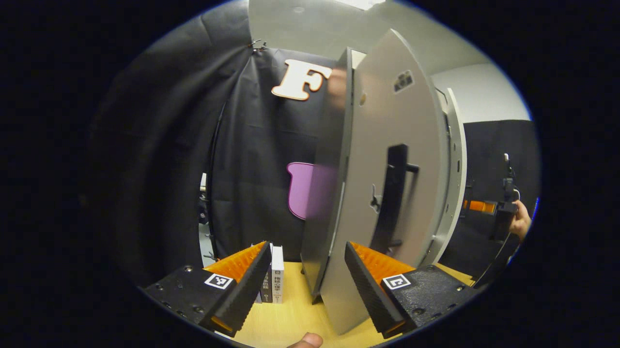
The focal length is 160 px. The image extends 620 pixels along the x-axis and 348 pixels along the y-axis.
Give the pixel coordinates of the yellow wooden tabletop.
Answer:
(290, 319)

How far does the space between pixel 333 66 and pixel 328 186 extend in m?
0.76

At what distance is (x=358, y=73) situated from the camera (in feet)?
1.02

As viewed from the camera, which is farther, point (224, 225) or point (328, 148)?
point (224, 225)

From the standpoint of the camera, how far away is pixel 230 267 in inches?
3.31

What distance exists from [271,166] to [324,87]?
504 millimetres

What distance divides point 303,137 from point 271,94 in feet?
0.94

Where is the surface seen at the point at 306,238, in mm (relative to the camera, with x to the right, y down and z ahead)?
(-9, 261, 534)

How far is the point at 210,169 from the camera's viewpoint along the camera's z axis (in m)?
0.52

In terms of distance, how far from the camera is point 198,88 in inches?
13.78

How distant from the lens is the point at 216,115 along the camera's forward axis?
1.580 feet

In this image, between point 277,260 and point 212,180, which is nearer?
point 277,260

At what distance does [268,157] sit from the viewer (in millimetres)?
628

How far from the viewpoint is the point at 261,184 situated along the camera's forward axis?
2.059 feet

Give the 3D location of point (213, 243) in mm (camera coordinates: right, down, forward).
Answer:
(-419, 336, 523)

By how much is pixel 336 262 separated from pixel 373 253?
0.779 feet

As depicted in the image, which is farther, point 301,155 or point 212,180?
point 301,155

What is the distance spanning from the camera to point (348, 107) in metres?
0.33
